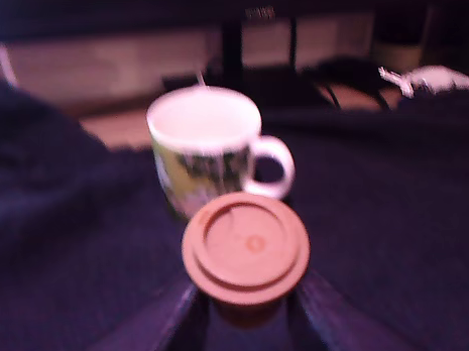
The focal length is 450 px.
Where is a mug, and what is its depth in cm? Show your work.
Location: (204, 149)
Edge pixels: (155, 159), (260, 135)
Apparent span = sqrt((260 - 155)**2 + (159 - 135)**2) = 108 px
Real span ~ 7.8 cm
Distance = focal length * real span / apparent span = 450 * 7.8 / 108 = 32.5 cm
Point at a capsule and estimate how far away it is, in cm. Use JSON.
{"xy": [245, 248], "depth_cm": 10.1}
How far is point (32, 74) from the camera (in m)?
0.550
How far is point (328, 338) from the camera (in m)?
0.081
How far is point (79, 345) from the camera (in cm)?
25.6
